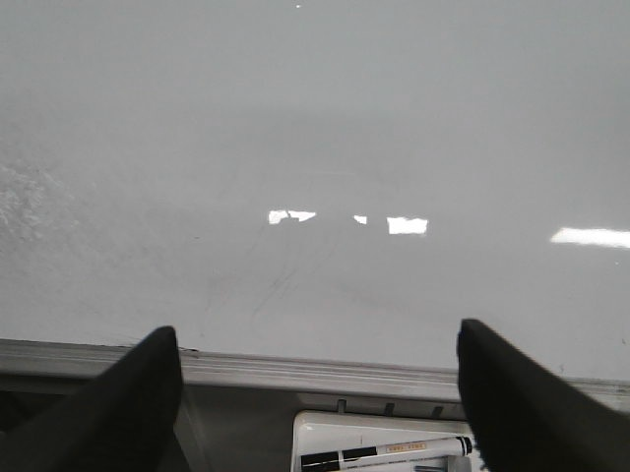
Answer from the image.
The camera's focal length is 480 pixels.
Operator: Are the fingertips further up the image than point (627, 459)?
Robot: Yes.
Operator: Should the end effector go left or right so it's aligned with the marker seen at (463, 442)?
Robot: Right.
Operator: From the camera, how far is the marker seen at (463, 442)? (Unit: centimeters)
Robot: 40.6 centimeters.
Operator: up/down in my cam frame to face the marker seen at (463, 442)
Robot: Down.
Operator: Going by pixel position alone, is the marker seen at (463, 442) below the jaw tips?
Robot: Yes.
